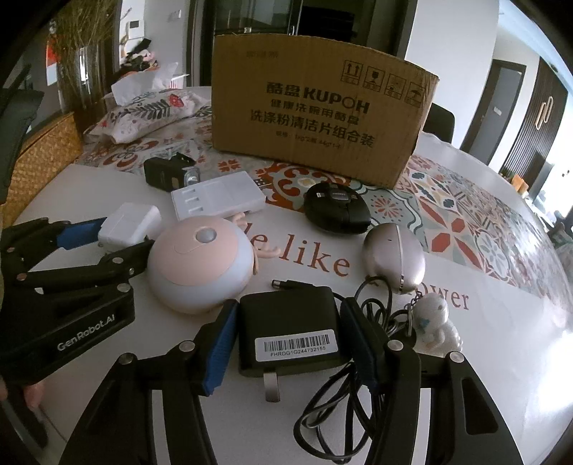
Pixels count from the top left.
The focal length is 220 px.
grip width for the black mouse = 6 cm
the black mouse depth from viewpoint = 17 cm
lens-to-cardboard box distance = 18 cm
